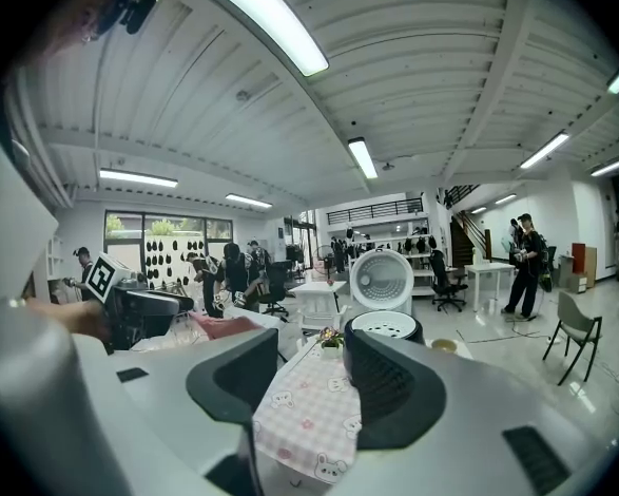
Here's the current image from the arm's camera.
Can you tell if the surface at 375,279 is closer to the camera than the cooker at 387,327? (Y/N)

N

